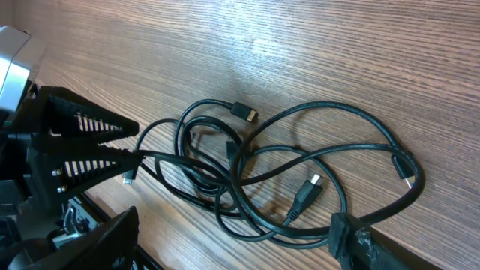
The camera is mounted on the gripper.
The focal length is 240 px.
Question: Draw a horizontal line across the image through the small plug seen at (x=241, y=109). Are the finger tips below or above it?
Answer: In the image, the finger tips are below the small plug seen at (x=241, y=109).

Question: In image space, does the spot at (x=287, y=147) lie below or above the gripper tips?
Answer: The spot at (x=287, y=147) appears above the gripper tips in the image.

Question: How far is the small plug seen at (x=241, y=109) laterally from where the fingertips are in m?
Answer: Approximately 0.003 metres to the right.

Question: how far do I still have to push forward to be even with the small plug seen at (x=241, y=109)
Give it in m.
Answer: About 0.181 metres, forward only.

